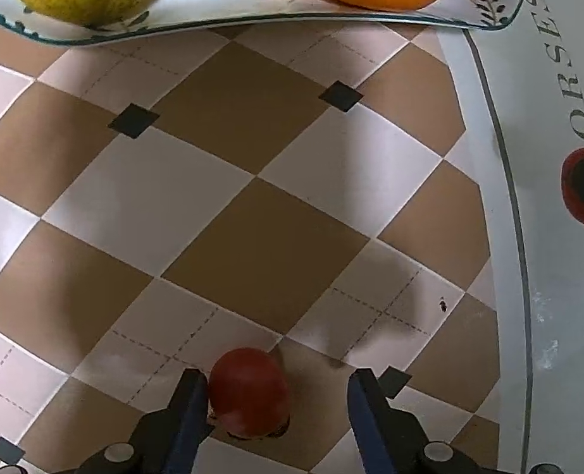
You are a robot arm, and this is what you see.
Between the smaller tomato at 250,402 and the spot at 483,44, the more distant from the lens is the spot at 483,44.
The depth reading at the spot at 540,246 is 17.2 cm.
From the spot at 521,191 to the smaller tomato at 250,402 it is 16.1 cm.
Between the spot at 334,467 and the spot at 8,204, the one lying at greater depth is the spot at 334,467.
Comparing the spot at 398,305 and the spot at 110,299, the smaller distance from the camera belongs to the spot at 110,299.
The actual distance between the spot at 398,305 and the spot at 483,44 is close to 14.9 cm.
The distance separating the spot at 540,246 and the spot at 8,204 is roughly 24.2 cm.
